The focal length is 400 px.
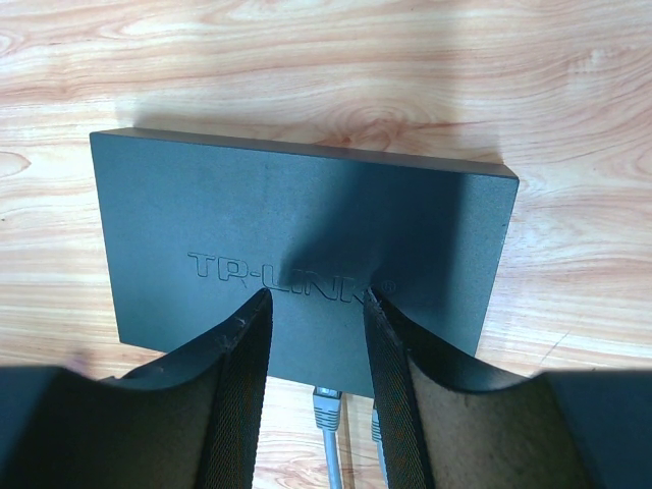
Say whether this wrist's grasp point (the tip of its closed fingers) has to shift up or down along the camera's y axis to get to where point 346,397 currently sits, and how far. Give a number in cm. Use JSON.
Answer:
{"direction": "down", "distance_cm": 5.9}

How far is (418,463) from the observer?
7.0 cm

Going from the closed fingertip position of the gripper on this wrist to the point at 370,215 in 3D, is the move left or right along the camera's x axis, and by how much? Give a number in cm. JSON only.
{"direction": "right", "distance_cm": 1.8}

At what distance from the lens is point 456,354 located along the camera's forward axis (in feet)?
0.28

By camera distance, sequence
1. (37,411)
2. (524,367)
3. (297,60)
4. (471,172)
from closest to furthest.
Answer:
(37,411), (471,172), (297,60), (524,367)

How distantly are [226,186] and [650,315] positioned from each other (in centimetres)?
17.1

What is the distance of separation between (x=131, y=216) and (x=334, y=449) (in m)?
0.15

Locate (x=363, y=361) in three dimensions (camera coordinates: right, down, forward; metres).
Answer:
(0.017, 0.048, 0.160)

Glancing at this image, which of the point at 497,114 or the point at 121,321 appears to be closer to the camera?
the point at 497,114

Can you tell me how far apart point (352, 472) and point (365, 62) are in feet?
0.68

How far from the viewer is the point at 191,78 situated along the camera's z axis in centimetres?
16.1

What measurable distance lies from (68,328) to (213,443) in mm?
211

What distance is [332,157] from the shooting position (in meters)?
0.14

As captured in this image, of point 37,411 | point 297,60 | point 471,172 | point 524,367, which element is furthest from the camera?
point 524,367

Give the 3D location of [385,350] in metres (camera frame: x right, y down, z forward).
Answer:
(0.016, 0.027, 0.100)

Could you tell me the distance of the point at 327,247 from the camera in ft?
0.47

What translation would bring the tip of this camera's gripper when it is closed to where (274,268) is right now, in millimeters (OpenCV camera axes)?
(-17, -10, 5)

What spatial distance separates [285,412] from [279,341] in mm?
70

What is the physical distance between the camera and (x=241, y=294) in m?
0.16

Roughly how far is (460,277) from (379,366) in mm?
48

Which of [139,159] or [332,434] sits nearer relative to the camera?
[139,159]

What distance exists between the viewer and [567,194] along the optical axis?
0.14 metres

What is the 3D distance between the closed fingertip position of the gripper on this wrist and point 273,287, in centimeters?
2.0

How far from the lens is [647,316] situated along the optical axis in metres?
0.15

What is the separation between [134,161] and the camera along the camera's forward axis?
15.1 cm

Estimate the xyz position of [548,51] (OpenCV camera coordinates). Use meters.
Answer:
(0.076, -0.064, 0.130)

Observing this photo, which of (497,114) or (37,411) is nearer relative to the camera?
(37,411)
